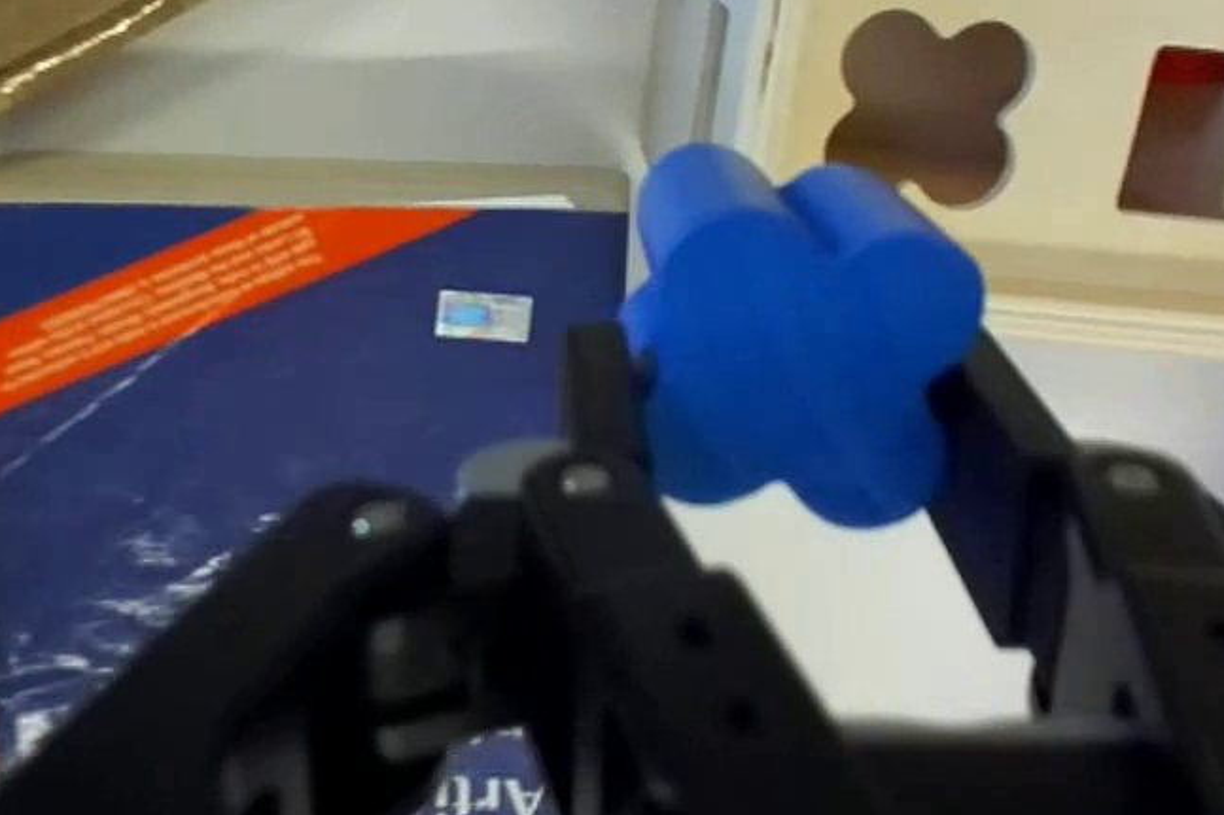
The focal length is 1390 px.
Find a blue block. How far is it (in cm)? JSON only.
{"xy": [804, 311], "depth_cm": 15.1}
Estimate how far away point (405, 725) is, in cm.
11.8
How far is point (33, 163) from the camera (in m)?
0.394
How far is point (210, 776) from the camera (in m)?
0.089
